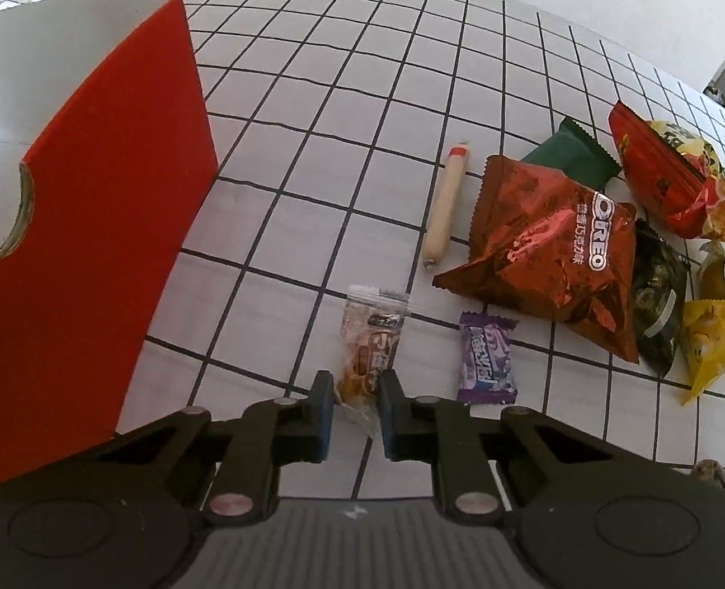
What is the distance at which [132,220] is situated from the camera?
0.14 metres

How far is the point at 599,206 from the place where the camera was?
0.533 ft

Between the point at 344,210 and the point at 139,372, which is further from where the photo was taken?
the point at 344,210

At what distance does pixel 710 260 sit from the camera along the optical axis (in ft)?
0.65

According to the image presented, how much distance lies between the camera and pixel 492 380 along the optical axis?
17.0cm

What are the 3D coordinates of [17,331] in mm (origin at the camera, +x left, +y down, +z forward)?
(95, 11, 86)

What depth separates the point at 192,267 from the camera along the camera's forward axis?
186mm

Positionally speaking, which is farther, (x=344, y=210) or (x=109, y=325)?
(x=344, y=210)

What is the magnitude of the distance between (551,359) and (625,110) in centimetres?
17.6

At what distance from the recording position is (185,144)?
0.16 m

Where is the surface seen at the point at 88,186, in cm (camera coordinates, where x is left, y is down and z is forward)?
(8.5, -3.3, 10.7)

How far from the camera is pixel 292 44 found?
26.3 cm

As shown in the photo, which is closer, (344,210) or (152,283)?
(152,283)

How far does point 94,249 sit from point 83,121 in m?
0.04

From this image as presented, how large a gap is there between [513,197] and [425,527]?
0.507 feet

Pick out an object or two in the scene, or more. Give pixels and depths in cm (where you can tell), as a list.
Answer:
- purple candy (488,358): 17.1 cm
- brown Oreo bag (549,249): 16.3 cm
- sausage stick (443,210): 20.3 cm
- red box (79,244): 10.9 cm
- small clear-wrapped snack (373,342)
- checked tablecloth (302,76): 24.8 cm

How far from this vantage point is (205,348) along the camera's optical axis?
17.1cm

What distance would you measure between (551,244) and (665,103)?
31.2 centimetres
